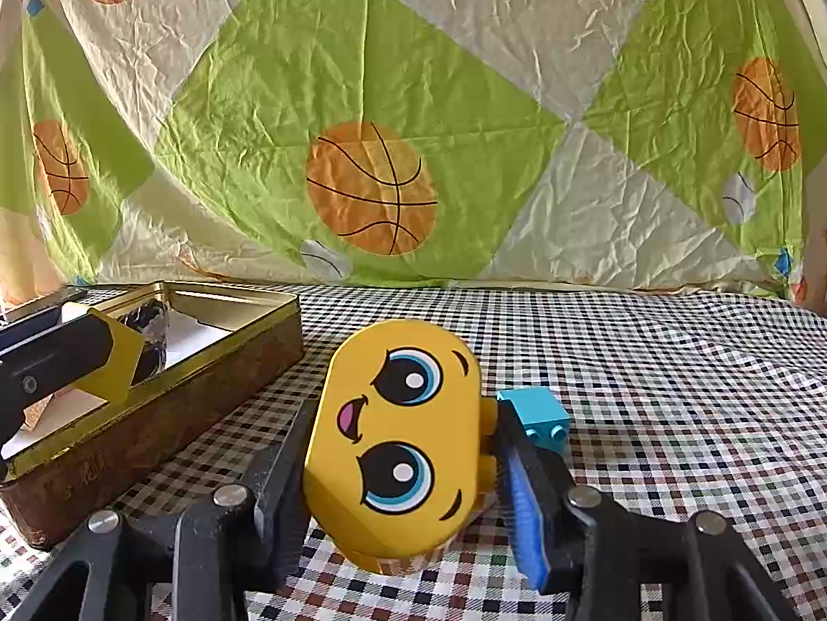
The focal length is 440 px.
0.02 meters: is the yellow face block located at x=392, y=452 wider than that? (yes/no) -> yes
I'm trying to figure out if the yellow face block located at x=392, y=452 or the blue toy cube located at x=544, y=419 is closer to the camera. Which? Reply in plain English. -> The yellow face block is nearer.
